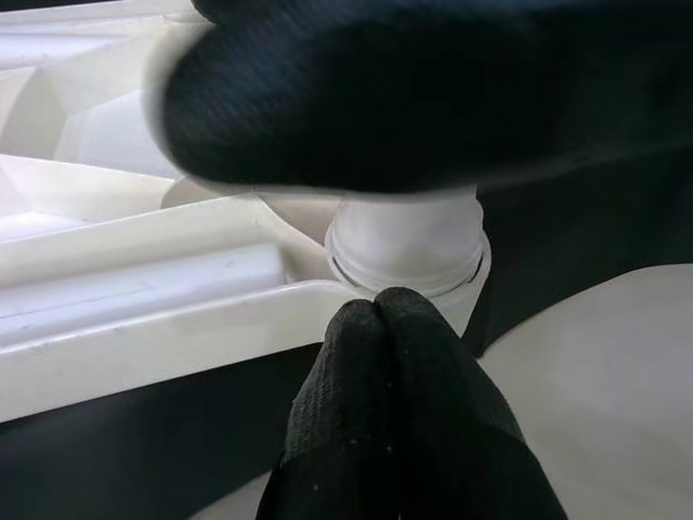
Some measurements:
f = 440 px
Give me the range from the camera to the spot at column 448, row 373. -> The camera is 6.5 centimetres from the spot at column 448, row 373.
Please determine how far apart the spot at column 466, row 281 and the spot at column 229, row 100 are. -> The distance is about 9.6 centimetres.
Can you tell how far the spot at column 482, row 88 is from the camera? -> 6.9 centimetres.
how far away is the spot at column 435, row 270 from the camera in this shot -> About 13.4 centimetres from the camera.
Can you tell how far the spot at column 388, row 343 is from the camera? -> Depth: 7.7 centimetres.
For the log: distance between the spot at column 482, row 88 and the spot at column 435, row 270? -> Straight line: 7.1 centimetres.
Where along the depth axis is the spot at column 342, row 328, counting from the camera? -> 8.1 centimetres.
